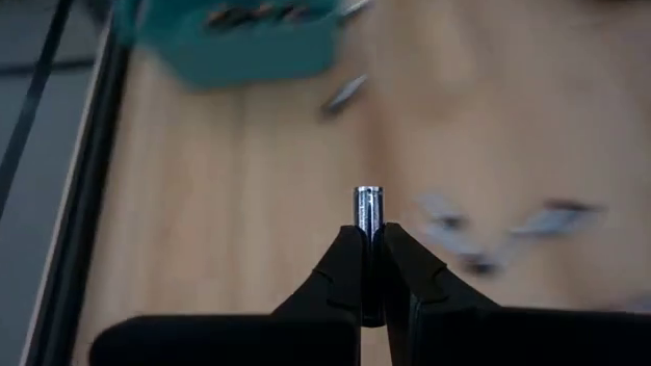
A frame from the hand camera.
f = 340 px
Does the spot at pixel <371, 38> fall at a range of less than 40 inches from the camera? Yes or no?
Answer: yes
What's the range from the camera to the spot at pixel <548, 276>? I need it in inches. Number only.
Answer: 10.1
Checking: how far is the spot at pixel <346, 206> from my camera right now? I need it in inches. Number only.
Answer: 11.4
Which is nearest the camera out of the spot at pixel <125, 15> and the spot at pixel <141, 322>?
Answer: spot at pixel <141, 322>
Tell me: the spot at pixel <590, 204> or the spot at pixel <476, 302>, which is nearer the camera?
Answer: spot at pixel <476, 302>
dist the spot at pixel <141, 322> to the spot at pixel <371, 38>? I need it in inches. Number only.
Answer: 14.9
